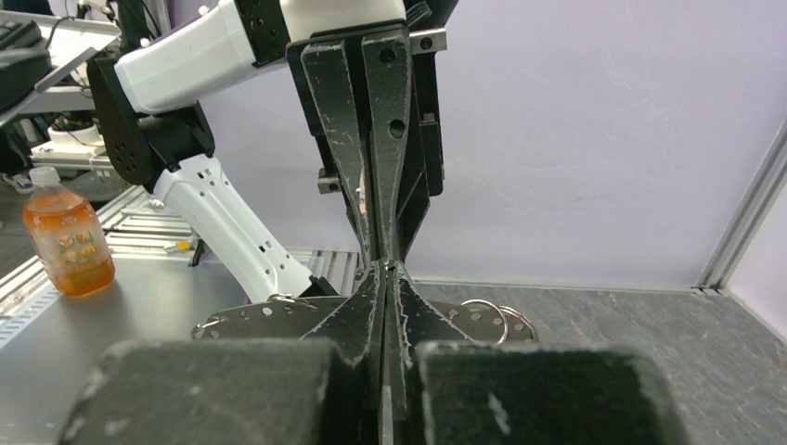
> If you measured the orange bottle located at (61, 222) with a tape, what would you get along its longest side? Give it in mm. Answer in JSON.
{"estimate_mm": 208}
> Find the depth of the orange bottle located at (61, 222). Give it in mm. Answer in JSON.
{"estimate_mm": 575}
